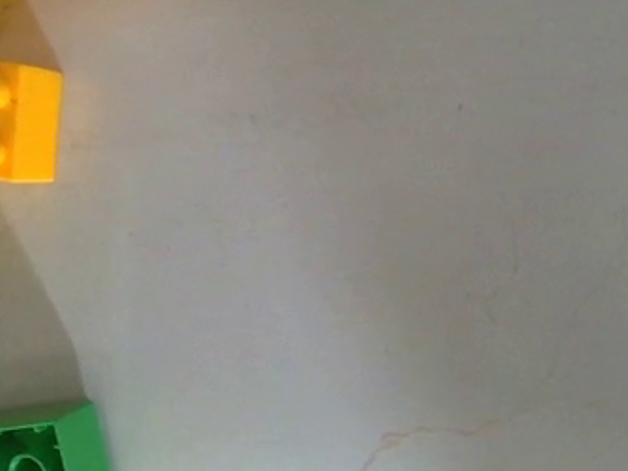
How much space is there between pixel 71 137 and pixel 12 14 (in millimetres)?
40

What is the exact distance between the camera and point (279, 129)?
0.193 m

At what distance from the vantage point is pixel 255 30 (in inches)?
7.58

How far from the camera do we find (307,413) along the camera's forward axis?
0.648 ft

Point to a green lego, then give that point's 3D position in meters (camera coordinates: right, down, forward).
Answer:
(0, 470), at (-0.090, 0.067, 0.202)

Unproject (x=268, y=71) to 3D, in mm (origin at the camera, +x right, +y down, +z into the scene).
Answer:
(-12, -42, 193)

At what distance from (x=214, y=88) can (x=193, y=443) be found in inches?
3.94

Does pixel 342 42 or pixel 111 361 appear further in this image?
pixel 111 361

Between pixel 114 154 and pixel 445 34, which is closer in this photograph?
pixel 445 34

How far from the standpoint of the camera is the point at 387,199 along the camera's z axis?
0.614 ft

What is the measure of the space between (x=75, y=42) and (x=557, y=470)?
0.172 meters

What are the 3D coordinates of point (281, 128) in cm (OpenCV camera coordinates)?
(-0.9, -2.8, 19.3)

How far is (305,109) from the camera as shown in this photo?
191 mm

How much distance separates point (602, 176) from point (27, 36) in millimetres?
160

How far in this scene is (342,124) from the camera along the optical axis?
0.189 m

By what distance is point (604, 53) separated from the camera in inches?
6.78

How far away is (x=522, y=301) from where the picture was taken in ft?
0.594

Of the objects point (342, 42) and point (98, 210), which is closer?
point (342, 42)
